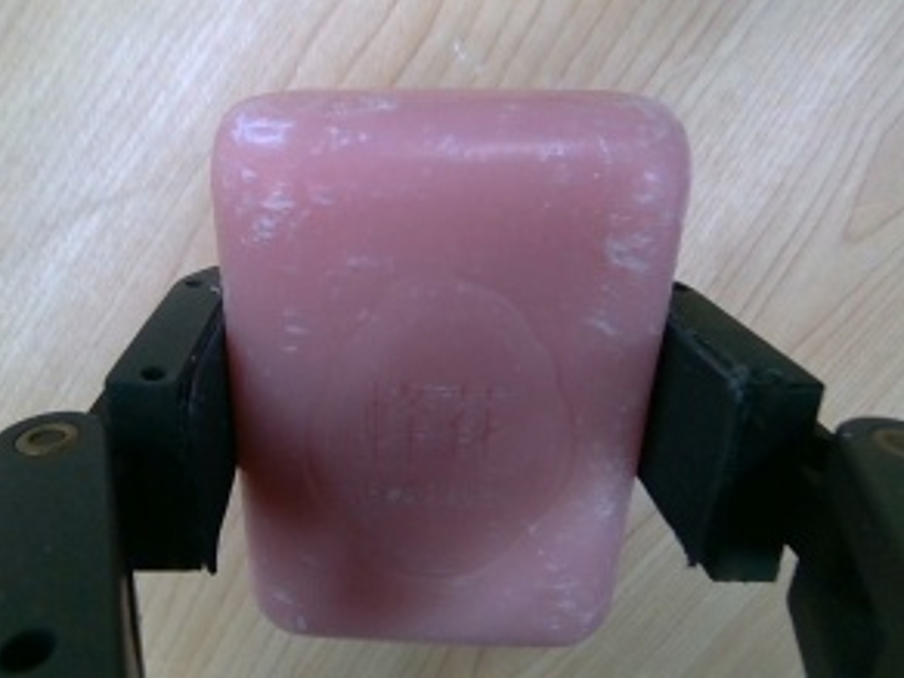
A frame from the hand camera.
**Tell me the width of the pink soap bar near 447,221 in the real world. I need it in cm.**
approx. 4.8cm

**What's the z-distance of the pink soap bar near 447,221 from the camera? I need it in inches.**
approx. 2.7in

